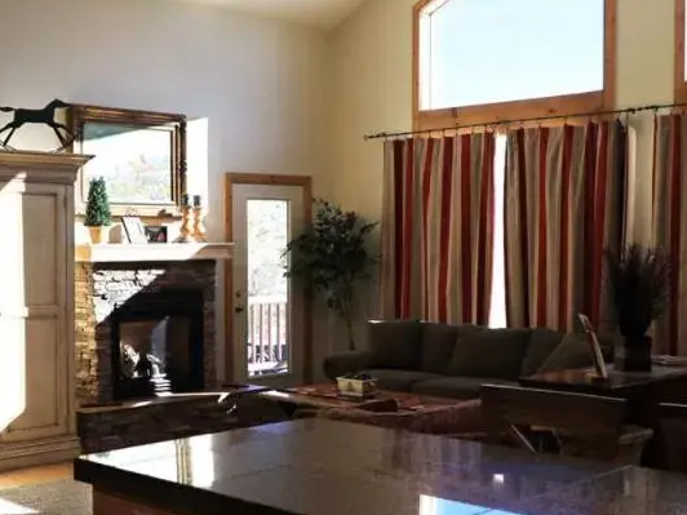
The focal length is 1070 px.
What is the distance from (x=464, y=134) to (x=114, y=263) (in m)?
2.92

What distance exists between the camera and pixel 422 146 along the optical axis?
8.80m

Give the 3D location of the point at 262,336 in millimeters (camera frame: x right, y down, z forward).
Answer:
(-691, 672, 9063)

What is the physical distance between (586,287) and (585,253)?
24cm

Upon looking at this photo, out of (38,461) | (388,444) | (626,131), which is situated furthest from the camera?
(626,131)

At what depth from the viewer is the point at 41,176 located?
6.59 meters

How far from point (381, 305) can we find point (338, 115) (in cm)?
174

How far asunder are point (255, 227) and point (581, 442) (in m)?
5.48

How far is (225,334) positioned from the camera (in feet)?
28.6

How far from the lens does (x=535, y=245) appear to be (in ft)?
26.7

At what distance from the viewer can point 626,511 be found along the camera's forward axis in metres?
2.13

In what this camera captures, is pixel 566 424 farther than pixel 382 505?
Yes

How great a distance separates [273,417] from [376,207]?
237 centimetres

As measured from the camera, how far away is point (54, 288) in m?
6.68

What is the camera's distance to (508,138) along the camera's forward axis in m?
8.31

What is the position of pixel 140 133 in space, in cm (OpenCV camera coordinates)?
(-152, -93, 796)

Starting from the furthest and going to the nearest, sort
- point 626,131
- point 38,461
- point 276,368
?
point 276,368 → point 626,131 → point 38,461

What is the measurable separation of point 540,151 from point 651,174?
0.83 meters

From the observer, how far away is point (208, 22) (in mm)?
8561

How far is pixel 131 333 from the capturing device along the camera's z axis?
7.73 meters

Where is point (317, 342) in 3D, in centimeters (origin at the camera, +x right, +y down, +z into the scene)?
(-24, 76, 953)

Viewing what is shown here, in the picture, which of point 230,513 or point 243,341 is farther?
point 243,341

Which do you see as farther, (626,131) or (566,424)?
(626,131)
